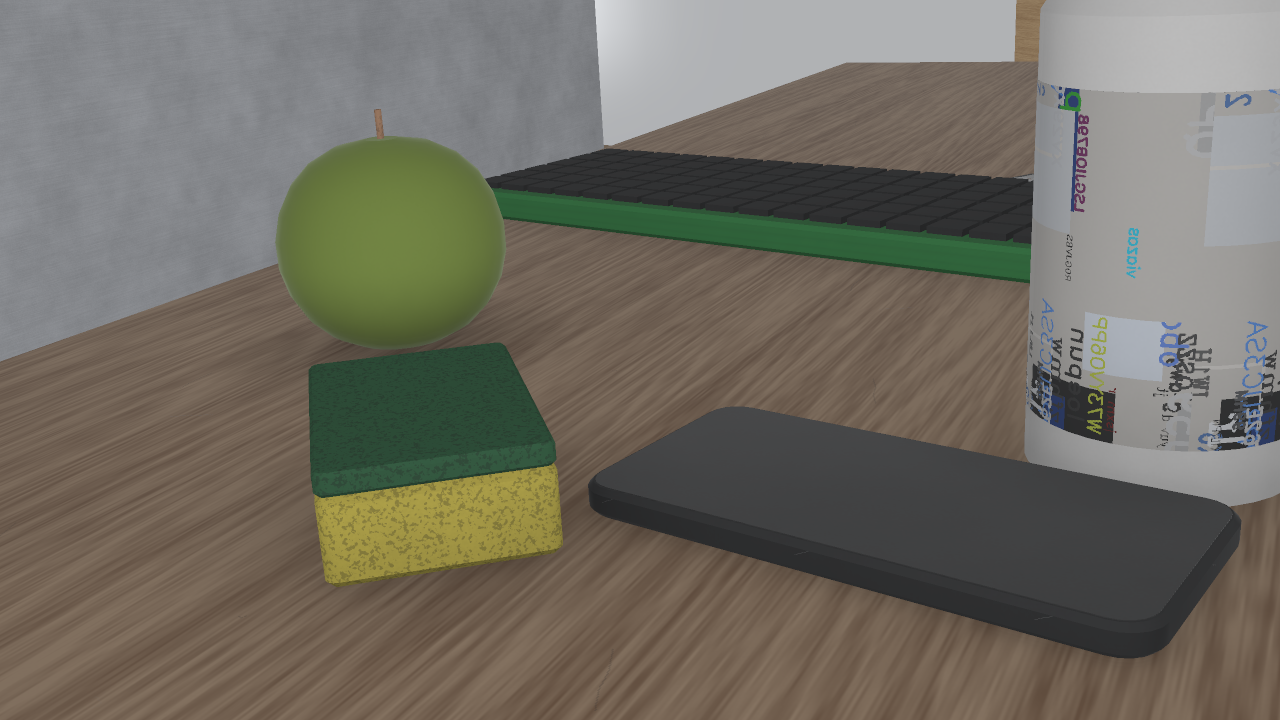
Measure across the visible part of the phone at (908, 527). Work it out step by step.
Actual size ≈ 14.6 cm
Endpoints: (607, 467), (1208, 587)
Size in pixels = sqrt((1208 - 607)^2 + (587 - 467)^2) = 613 px
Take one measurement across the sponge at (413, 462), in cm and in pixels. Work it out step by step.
Actual size ≈ 5.5 cm
Endpoints: (311, 477), (554, 443)
Size in pixels = sqrt((554 - 311)^2 + (477 - 443)^2) = 245 px
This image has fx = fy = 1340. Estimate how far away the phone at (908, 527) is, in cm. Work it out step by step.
Distance = focal length * actual size / size in pixels = 1340 * 14.6 / 613 = 31.9 cm
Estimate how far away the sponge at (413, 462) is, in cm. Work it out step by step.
Distance = focal length * actual size / size in pixels = 1340 * 5.5 / 245 = 30.1 cm
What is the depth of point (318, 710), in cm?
26.2
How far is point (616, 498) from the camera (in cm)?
33.4
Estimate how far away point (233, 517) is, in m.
0.353
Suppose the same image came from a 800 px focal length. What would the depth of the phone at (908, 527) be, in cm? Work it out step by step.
Distance = focal length * actual size / size in pixels = 800 * 14.6 / 613 = 19.1 cm
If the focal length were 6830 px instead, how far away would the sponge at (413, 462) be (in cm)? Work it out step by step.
Distance = focal length * actual size / size in pixels = 6830 * 5.5 / 245 = 153.3 cm
